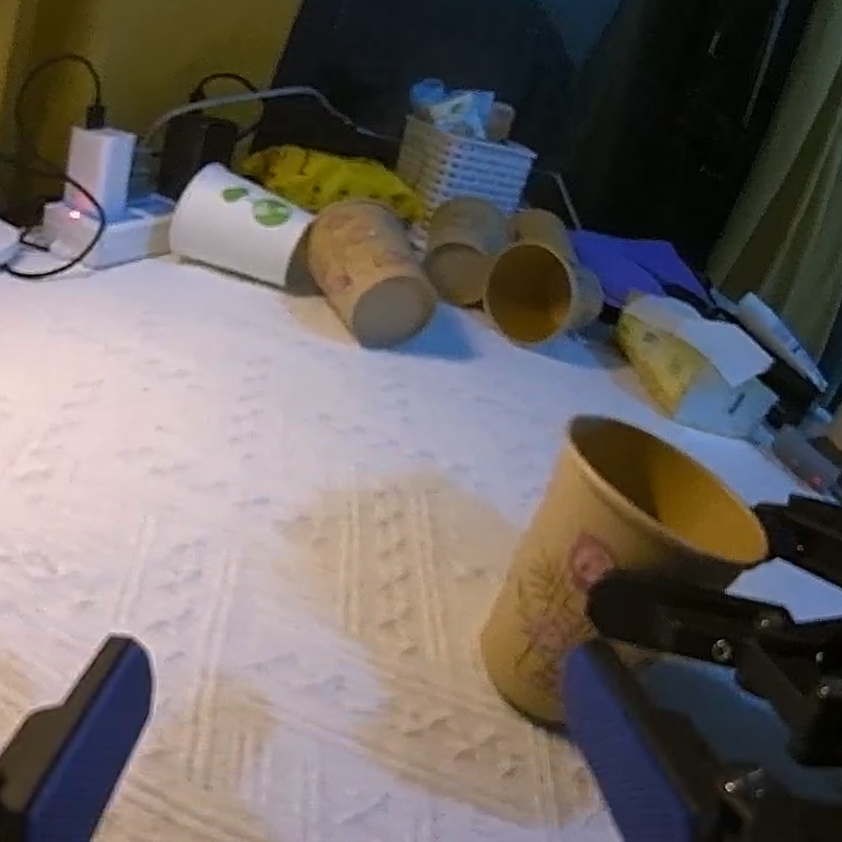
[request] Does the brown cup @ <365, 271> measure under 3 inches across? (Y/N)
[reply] Y
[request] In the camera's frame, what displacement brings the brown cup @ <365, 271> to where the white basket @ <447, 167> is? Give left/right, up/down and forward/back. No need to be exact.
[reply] right 3 inches, up 6 inches, forward 6 inches
